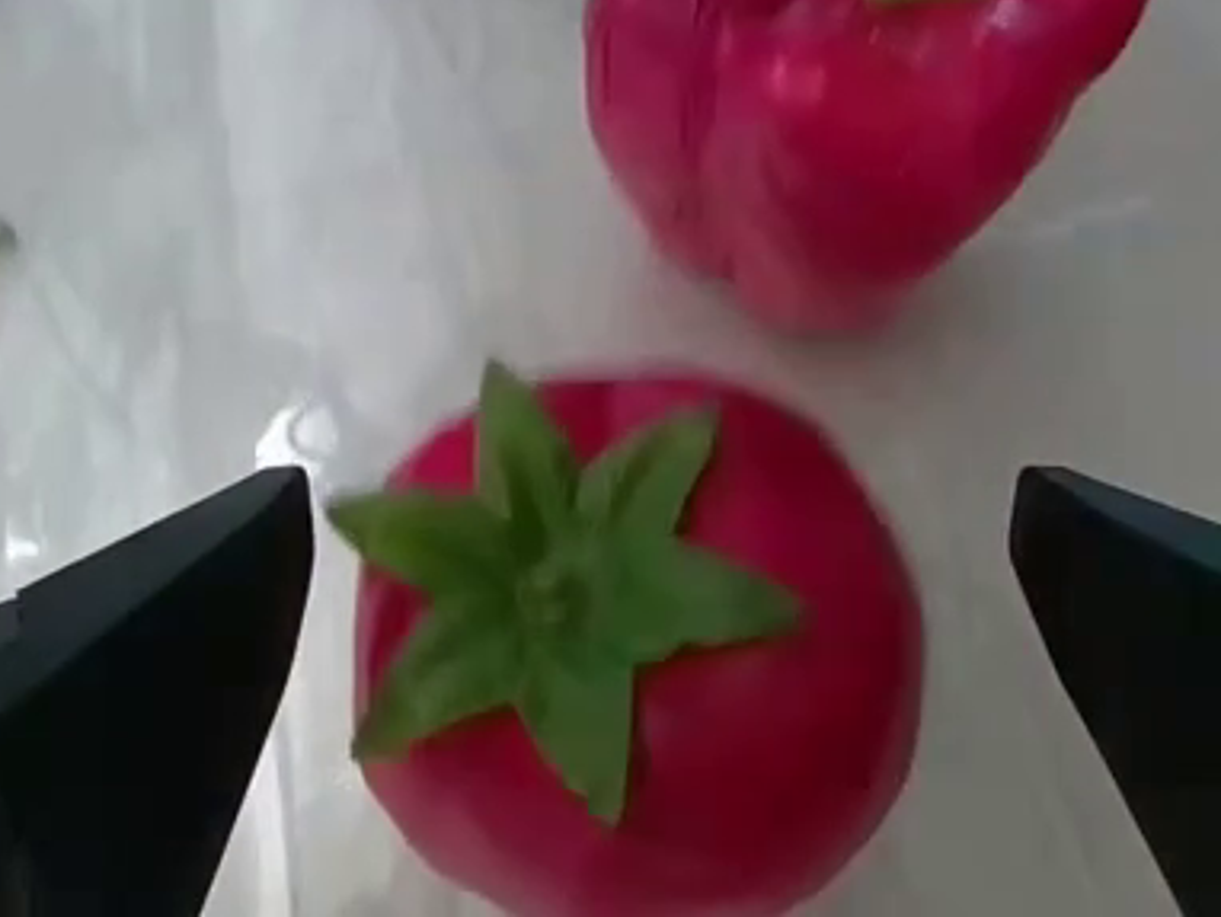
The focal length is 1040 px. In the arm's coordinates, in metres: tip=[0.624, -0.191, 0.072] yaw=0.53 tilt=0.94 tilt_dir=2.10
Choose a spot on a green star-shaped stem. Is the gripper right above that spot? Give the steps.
Green star-shaped stem: pixel (644, 631)
Going straight down, the gripper lands at: (666, 532)
Offset right in the picture ~ -0.003 m
Offset up in the picture ~ -0.013 m
Picture right, in the arm's axes = (cos(yaw), sin(yaw)) = (cos(0.53), sin(0.53)) = (0.863, 0.506)
Picture up, in the arm's axes = (-sin(yaw), cos(yaw)) = (-0.506, 0.863)
Move = offset right * picture right + offset up * picture up = -0.003 * (0.863, 0.506) + (-0.013) * (-0.506, 0.863) = (0.004, -0.013) m
New position = tip + move = (0.624, -0.191) + (0.004, -0.013) = (0.628, -0.204) m
Distance to move = sqrt(0.004**2 + (-0.013)**2) = 0.014 m
Lined up (within 0.02 m)? 0.014 < 0.02, so yes
